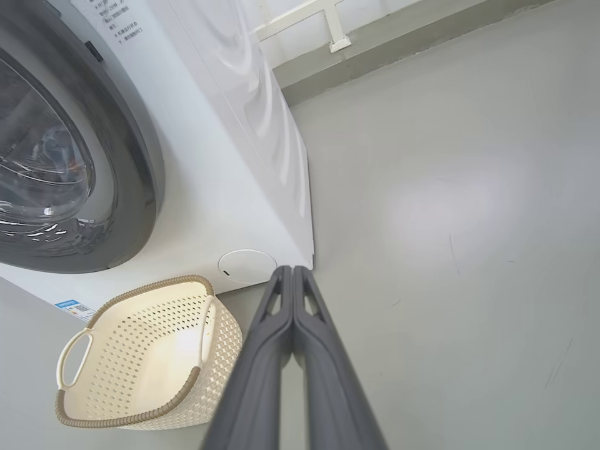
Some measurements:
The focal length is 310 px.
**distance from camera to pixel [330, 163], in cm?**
75.9 cm

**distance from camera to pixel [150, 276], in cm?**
53.4 cm

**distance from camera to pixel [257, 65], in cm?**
54.3 cm

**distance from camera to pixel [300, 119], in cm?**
98.7 cm

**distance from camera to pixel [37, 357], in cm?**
71.8 cm

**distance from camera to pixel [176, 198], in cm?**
40.8 cm

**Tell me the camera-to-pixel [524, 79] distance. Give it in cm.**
68.4 cm

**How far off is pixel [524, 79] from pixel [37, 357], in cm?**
133.9 cm

